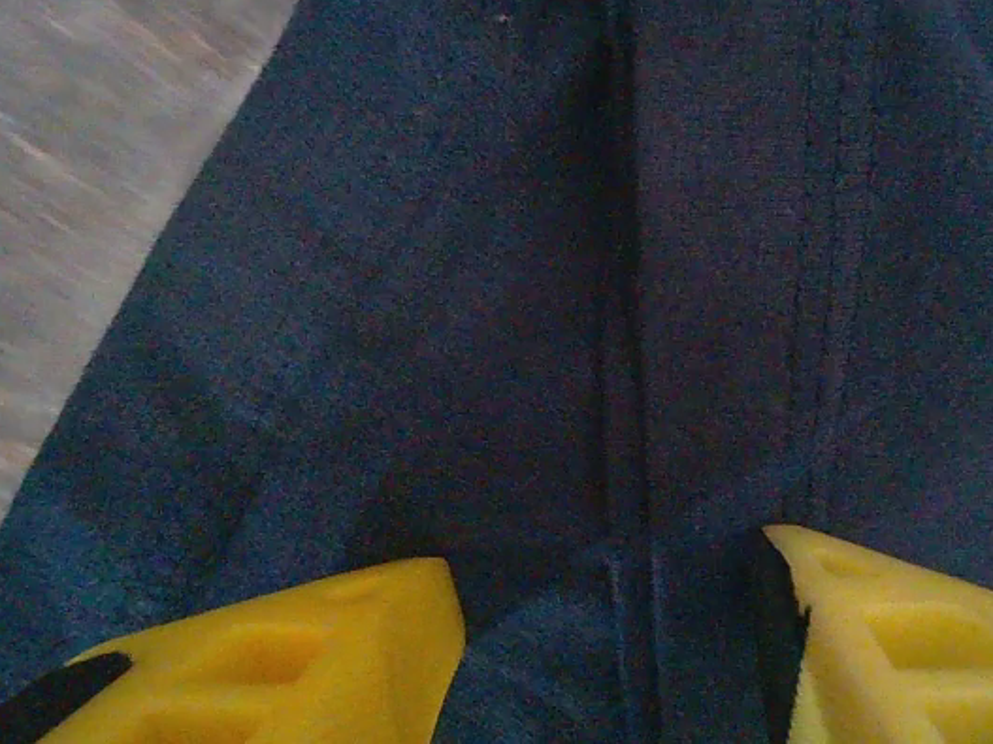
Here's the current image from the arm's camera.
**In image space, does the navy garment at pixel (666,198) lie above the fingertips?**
Yes

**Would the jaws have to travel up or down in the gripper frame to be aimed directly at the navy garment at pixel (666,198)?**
Up

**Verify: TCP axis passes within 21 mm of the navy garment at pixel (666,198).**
No

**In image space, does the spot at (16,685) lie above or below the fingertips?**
Below

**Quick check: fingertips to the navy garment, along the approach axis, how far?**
13 mm

